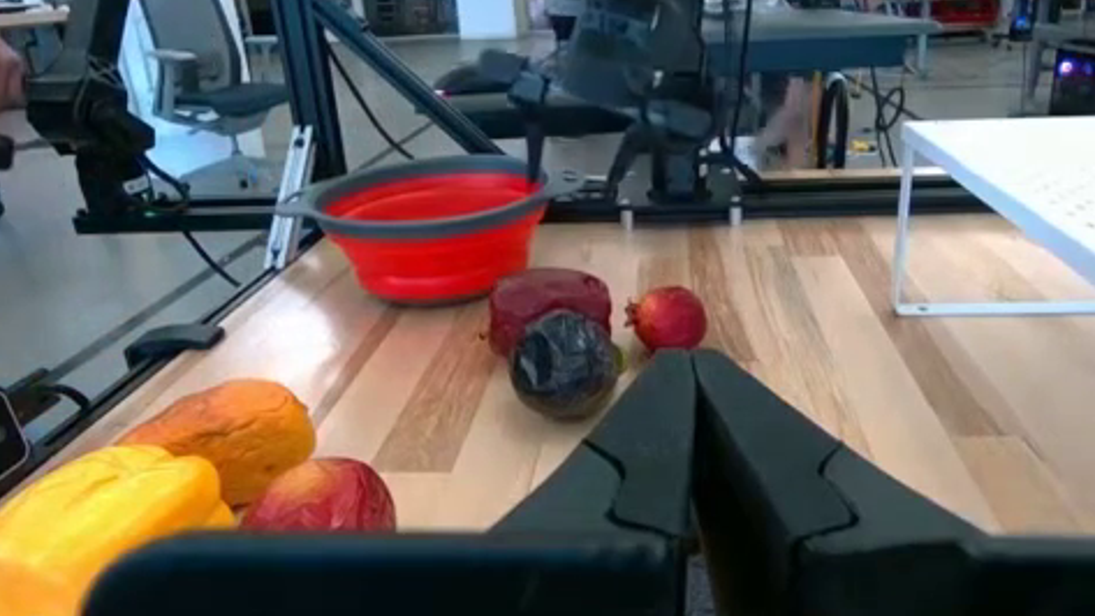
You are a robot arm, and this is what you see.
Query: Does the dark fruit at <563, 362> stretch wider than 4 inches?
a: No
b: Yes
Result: a
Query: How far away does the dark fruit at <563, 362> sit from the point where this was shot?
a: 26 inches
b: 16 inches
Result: b
